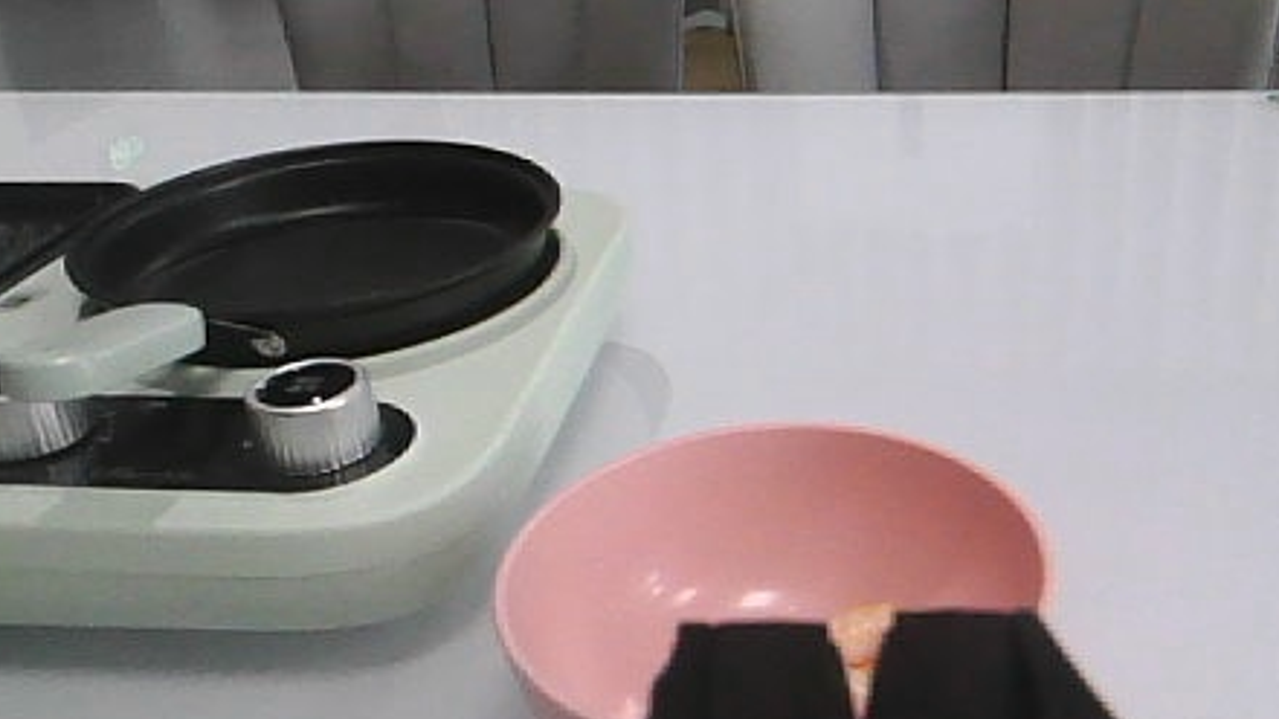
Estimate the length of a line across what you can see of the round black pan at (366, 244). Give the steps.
Real size ≈ 15.6 cm
Opposite edges: (68, 274), (551, 232)
Size in pixels = √((551 − 68)² + (274 − 232)²) = 485 px
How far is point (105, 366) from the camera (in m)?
0.362
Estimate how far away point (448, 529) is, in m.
0.377
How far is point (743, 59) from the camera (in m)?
1.271
